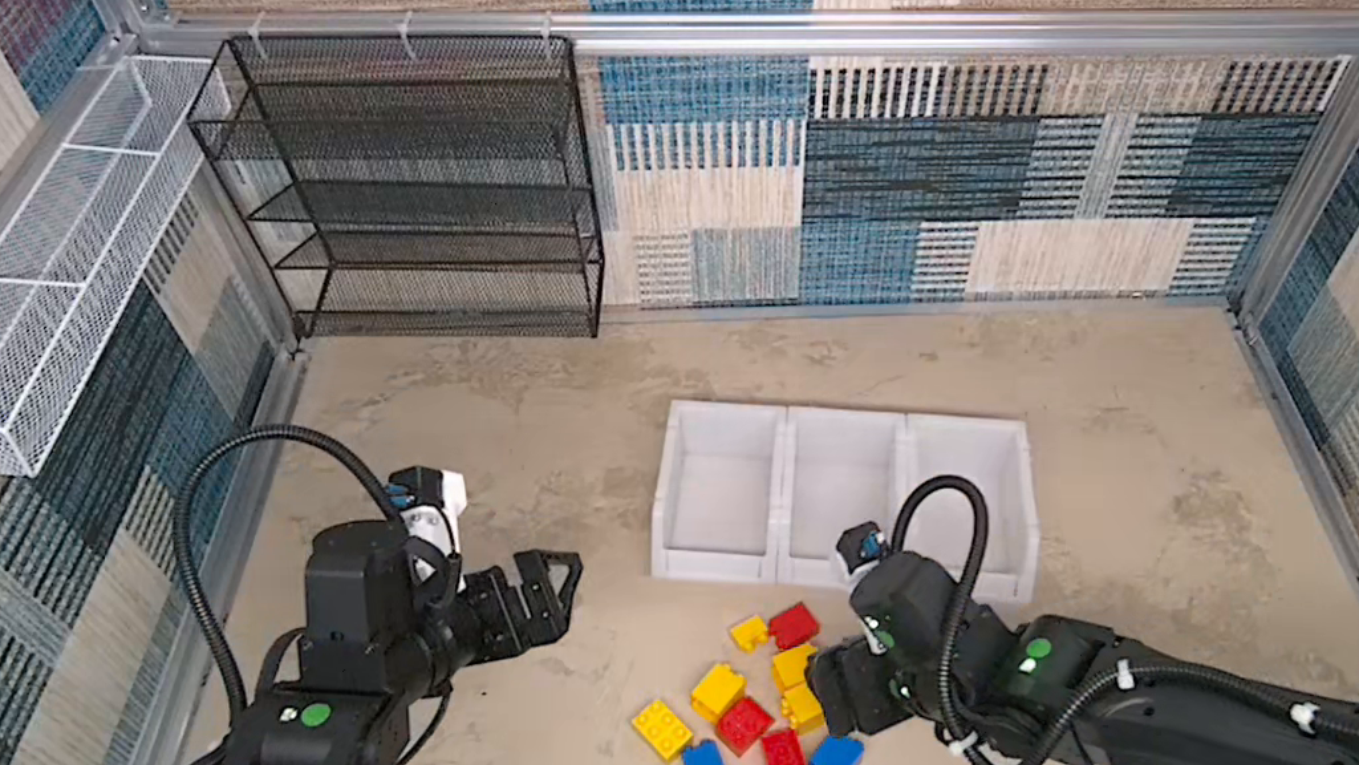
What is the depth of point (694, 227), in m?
1.179
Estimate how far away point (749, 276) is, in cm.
123.3
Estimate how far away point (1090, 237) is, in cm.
119.5
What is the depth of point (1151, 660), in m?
0.571
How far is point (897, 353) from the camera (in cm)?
119.3
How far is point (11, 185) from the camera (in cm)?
78.6
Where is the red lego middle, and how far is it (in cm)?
(741, 725), 89.1 cm
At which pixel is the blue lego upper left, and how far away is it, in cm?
(705, 764), 88.1 cm
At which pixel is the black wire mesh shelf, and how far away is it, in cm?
(381, 186), 111.3 cm
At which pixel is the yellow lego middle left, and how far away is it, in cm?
(719, 688), 90.2 cm
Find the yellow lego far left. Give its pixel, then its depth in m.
(662, 729), 0.887 m
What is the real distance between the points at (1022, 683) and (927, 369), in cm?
63.2
